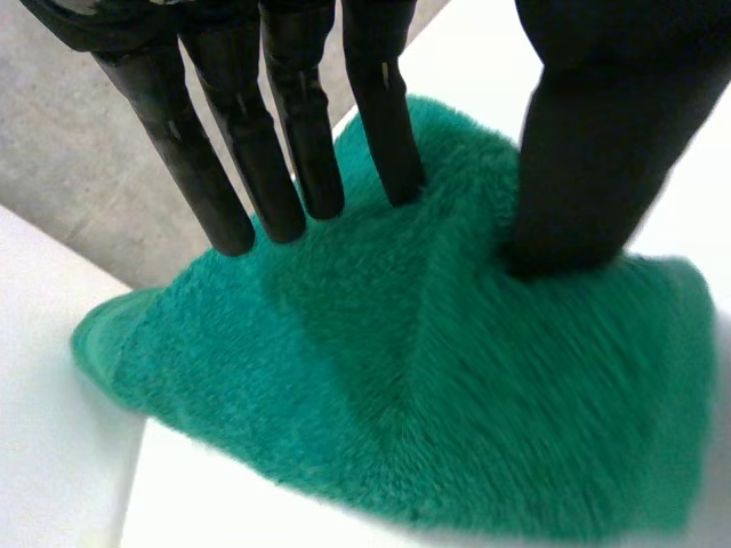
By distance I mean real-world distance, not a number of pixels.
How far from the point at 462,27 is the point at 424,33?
0.334 feet

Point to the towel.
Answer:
[342, 378]

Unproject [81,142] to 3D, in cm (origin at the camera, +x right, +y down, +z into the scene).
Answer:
(-30.4, -14.5, 47.4)

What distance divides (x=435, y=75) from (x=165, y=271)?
0.38 metres

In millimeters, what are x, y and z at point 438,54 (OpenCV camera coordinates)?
(69, -215, 429)

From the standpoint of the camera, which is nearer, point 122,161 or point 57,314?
point 57,314

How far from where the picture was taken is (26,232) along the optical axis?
45.6 centimetres

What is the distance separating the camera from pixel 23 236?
446 mm

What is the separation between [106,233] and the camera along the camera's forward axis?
1.680 ft

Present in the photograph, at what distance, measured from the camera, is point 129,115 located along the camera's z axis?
0.48 meters

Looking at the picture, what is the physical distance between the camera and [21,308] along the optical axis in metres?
0.37

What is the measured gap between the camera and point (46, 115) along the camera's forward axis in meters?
0.46

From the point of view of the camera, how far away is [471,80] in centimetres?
32.9

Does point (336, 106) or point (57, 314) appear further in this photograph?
point (336, 106)

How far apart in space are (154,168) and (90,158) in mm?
64

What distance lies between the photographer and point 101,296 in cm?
46.5

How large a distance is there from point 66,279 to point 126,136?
0.17 metres
